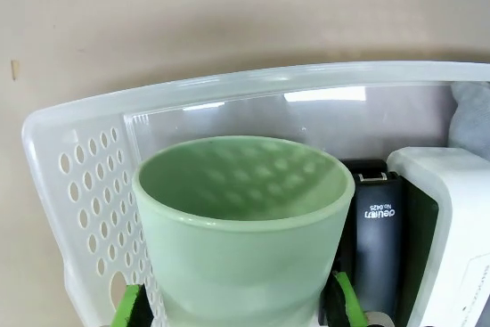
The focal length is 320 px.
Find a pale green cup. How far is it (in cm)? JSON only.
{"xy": [242, 212], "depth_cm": 14.0}
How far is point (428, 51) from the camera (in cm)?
14.5
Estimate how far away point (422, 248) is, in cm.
12.6
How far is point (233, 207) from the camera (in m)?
0.140
